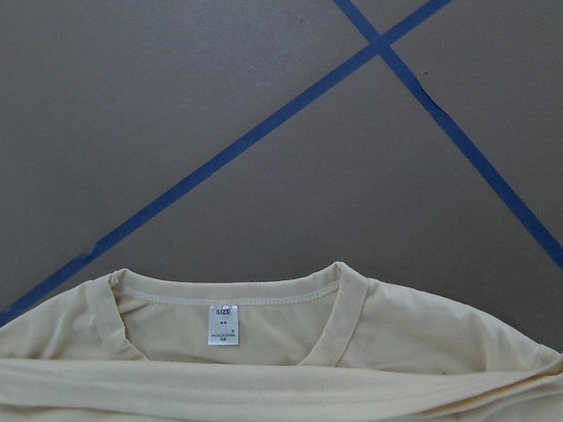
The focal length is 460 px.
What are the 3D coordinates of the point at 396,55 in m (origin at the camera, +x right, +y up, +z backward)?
(0.084, 0.113, -0.338)

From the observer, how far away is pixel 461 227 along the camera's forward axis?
31.5 centimetres

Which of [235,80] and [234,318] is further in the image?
[235,80]

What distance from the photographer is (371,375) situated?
307 millimetres

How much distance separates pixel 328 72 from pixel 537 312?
0.215 metres

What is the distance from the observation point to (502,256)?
309 mm

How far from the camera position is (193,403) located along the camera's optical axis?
12.40 inches

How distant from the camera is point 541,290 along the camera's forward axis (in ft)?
0.996

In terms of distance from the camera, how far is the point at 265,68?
0.348 m

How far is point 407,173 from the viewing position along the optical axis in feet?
1.064

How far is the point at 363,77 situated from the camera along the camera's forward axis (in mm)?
338

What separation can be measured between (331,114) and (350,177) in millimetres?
49

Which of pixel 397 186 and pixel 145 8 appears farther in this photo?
pixel 145 8

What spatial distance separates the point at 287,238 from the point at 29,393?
21.0cm

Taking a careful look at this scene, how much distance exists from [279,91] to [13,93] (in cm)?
21.6

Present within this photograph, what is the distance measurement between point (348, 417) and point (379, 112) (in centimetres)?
20.8

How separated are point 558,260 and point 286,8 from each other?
0.262m

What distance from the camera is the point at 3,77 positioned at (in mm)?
371

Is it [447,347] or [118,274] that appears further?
[118,274]

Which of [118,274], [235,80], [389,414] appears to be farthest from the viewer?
[235,80]

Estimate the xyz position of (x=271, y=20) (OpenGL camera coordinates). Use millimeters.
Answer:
(-7, 146, -353)

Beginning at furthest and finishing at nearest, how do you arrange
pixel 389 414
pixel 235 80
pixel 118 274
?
pixel 235 80, pixel 118 274, pixel 389 414

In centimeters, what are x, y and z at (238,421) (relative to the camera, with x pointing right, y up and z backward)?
(-2.8, -13.9, -31.0)
